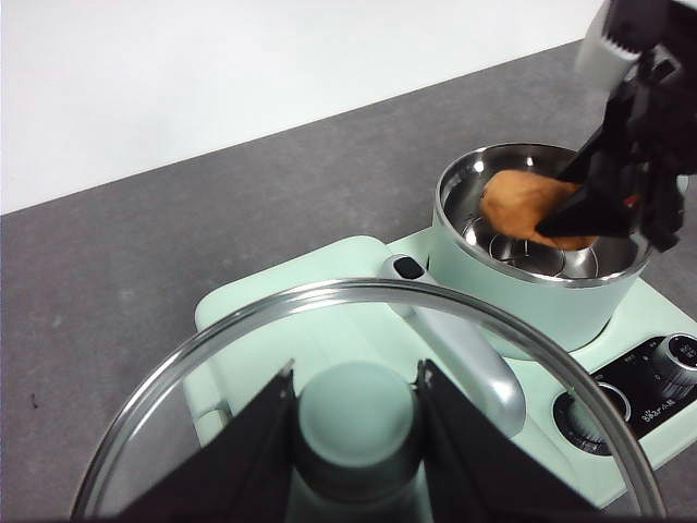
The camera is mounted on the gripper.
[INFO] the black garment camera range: No black garment in view.
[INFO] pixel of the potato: [522, 205]
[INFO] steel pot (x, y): [533, 287]
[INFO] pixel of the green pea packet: Can't see any green pea packet.
